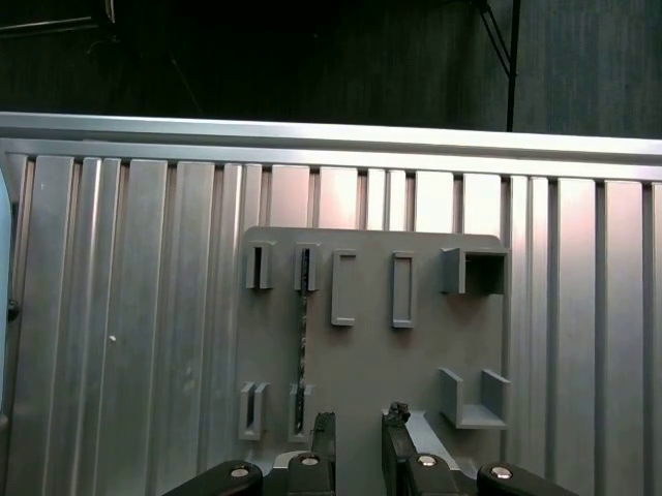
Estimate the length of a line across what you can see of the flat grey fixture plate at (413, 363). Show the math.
Physical span ~ 20.8 cm
Edges: (237, 358), (501, 368)
Apparent span = sqrt((501 - 237)**2 + (368 - 358)**2) = 264 px
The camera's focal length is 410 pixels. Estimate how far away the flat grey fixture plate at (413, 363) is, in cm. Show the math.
Depth = focal length * physical span / apparent span = 410 * 20.8 / 264 = 32.3 cm
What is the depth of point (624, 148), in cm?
33.9
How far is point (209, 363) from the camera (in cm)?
32.7
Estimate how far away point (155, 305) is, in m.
0.33
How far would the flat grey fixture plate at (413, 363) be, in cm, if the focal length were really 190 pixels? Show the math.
Depth = focal length * physical span / apparent span = 190 * 20.8 / 264 = 15.0 cm
